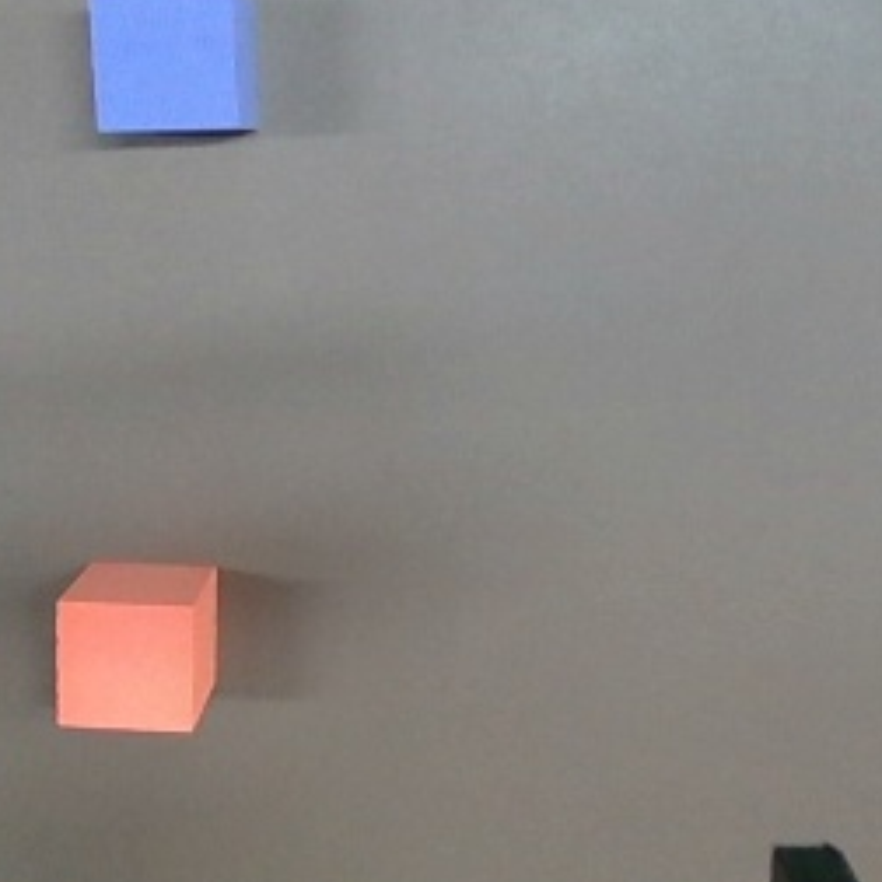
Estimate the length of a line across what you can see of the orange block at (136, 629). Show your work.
True span: about 7.7 cm
Endpoints: (136, 565), (136, 729)
Span in pixels = 729 - 565 = 164 px
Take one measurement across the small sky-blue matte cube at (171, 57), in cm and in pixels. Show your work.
True span: about 6.6 cm
Endpoints: (92, 57), (253, 57)
Span in pixels = 253 - 92 = 161 px
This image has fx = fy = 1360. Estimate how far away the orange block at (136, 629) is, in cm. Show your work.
Distance = focal length * true span / span in pixels = 1360 * 7.7 / 164 = 63.9 cm
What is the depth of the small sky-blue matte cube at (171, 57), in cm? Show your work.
Distance = focal length * true span / span in pixels = 1360 * 6.6 / 161 = 55.8 cm
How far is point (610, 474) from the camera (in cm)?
65.3
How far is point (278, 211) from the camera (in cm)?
62.9
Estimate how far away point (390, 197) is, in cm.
62.7
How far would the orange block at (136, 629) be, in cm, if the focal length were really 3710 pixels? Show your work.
Distance = focal length * true span / span in pixels = 3710 * 7.7 / 164 = 174.2 cm
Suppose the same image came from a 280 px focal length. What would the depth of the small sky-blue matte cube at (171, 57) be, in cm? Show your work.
Distance = focal length * true span / span in pixels = 280 * 6.6 / 161 = 11.5 cm
